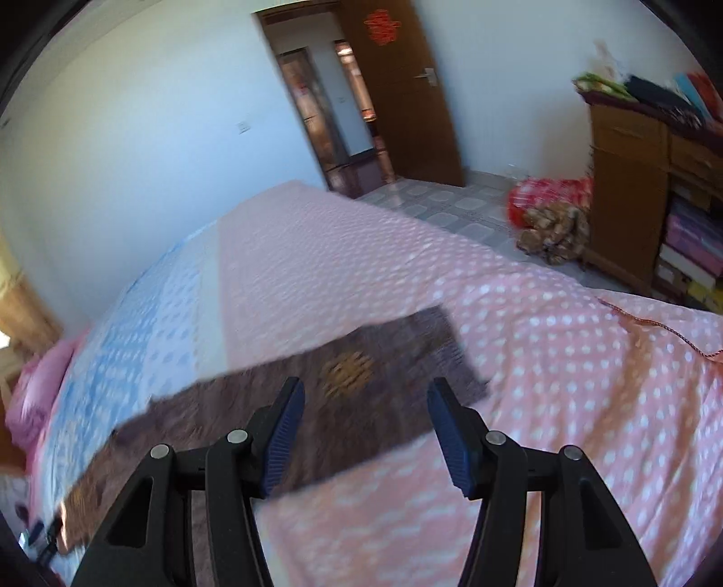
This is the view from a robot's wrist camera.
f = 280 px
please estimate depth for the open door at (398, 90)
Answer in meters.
roughly 1.72 m
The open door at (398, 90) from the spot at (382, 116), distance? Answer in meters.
roughly 0.42 m
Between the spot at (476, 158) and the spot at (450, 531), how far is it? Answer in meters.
roughly 2.15 m
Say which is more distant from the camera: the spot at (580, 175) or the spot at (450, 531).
the spot at (580, 175)
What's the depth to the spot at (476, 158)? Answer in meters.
roughly 1.70 m
